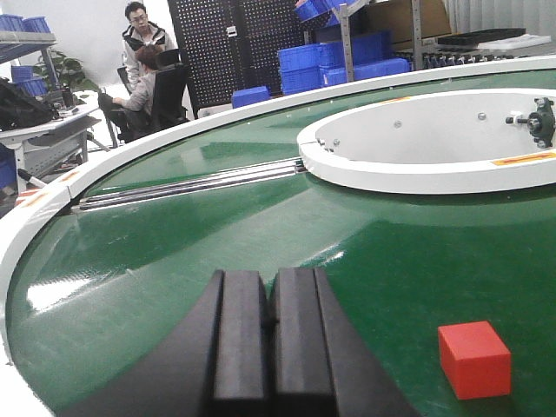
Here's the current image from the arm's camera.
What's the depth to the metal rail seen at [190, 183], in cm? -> That's 89.4 cm.
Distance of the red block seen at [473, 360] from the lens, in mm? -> 283 mm.
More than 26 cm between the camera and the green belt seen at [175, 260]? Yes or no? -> Yes.
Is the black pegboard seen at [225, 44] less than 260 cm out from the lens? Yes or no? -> No.
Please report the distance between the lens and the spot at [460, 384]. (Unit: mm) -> About 290 mm from the camera.
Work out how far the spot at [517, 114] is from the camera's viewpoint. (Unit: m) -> The depth is 0.977 m.
